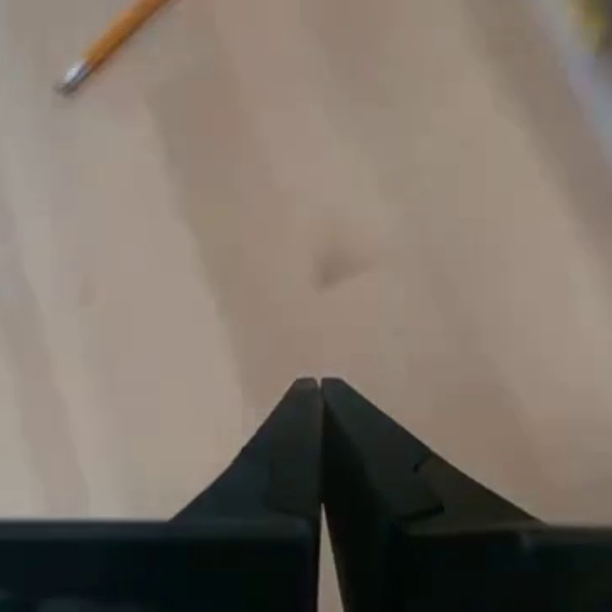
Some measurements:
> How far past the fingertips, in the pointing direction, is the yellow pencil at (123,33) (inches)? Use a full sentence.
Along where the gripper points, the separation between its tips and the yellow pencil at (123,33) is 8.5 inches.
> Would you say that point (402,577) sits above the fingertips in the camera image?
No.
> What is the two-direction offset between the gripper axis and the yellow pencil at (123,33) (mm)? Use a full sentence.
To line the gripper up with the yellow pencil at (123,33) in its own frame, it should move 85 millimeters to the left and 87 millimeters up.
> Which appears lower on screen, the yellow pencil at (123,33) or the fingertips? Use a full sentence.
In the photo, the fingertips appear lower than the yellow pencil at (123,33).
